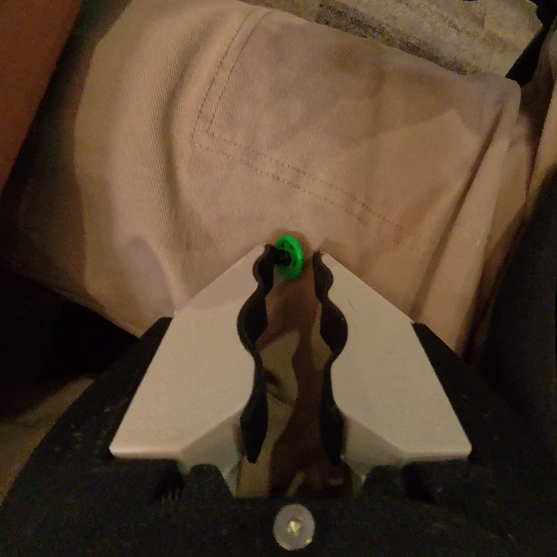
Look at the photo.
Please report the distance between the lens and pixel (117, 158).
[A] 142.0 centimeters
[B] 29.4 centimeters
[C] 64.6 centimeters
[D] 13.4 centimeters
D
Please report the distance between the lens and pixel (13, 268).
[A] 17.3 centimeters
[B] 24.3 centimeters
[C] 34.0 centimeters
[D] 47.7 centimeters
A
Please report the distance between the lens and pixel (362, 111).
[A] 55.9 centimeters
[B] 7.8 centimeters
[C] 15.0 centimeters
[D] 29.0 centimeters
C
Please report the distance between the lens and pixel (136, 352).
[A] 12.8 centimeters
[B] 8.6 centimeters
B
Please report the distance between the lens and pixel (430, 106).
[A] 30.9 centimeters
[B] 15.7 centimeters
B
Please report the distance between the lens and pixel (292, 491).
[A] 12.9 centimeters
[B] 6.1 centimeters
A
